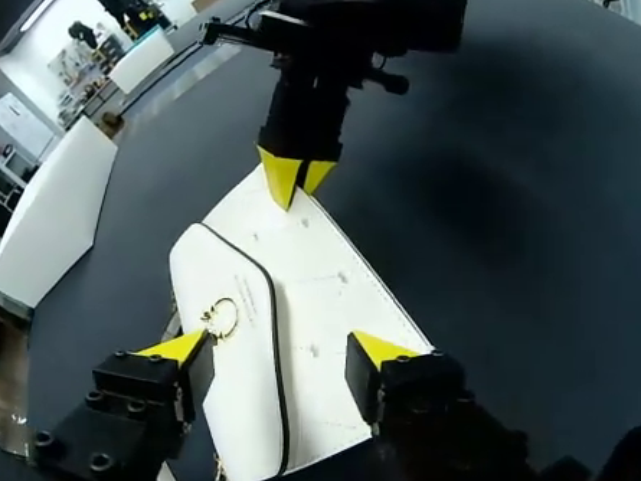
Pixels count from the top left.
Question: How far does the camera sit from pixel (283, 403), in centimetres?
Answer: 14.1 cm

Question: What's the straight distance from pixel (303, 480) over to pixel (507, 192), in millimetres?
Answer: 250 mm

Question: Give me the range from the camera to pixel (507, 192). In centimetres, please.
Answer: 20.2 cm

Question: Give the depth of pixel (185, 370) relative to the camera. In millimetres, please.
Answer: 82 mm

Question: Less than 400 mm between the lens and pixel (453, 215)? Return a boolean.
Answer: True

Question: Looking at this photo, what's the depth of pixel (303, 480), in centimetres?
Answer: 15.5 cm

